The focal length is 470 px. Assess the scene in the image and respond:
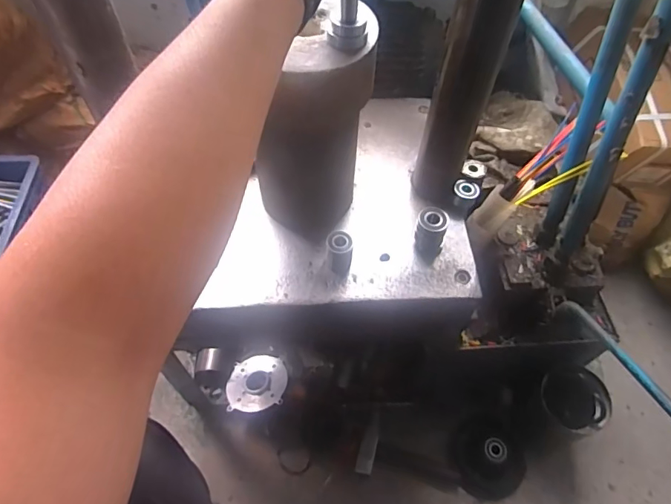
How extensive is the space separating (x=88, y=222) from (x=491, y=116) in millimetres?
918

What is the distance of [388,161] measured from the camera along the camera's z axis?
0.72 meters

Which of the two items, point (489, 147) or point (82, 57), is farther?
point (489, 147)

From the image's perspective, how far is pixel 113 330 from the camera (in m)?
0.21

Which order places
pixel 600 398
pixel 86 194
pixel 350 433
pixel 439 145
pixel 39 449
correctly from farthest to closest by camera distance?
pixel 350 433
pixel 600 398
pixel 439 145
pixel 86 194
pixel 39 449

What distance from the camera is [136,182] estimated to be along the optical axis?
0.22 metres

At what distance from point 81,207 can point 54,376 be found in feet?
0.24

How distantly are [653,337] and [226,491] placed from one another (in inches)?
38.98

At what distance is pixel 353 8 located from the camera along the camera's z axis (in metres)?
0.42

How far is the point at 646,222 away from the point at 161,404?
1133mm

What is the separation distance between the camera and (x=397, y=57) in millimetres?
913

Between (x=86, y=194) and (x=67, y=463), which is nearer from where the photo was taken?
(x=67, y=463)

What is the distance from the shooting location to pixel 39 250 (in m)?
0.20

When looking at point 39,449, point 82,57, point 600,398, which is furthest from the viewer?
point 600,398

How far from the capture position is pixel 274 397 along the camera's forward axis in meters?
0.89

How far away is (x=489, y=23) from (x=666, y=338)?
3.131 ft

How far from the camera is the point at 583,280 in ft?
2.35

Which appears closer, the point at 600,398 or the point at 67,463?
the point at 67,463

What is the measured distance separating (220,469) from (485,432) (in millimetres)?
513

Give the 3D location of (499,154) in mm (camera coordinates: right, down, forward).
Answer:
(287, -172, 812)

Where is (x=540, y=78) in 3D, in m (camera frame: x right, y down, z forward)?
(0.471, -0.399, 1.060)

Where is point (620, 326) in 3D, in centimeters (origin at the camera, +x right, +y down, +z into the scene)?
(68.7, 17.9, 111.6)

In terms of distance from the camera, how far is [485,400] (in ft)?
2.89
